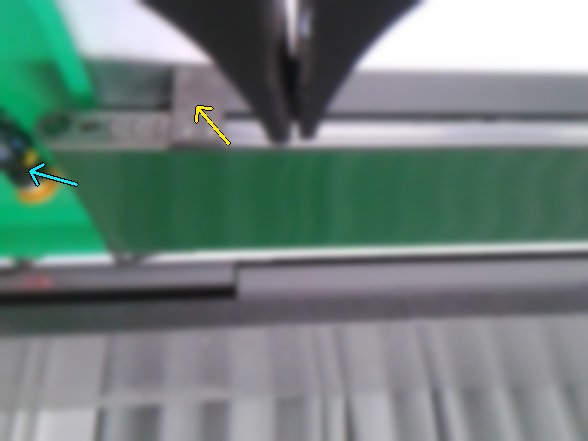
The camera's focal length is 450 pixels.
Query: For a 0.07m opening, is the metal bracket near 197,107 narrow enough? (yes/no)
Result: Yes
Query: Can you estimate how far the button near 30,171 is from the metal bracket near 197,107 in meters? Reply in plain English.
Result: Best guess: 0.165m.
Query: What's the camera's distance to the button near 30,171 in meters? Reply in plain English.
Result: 0.367m from the camera.
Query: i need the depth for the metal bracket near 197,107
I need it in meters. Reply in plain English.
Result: About 0.301m from the camera.
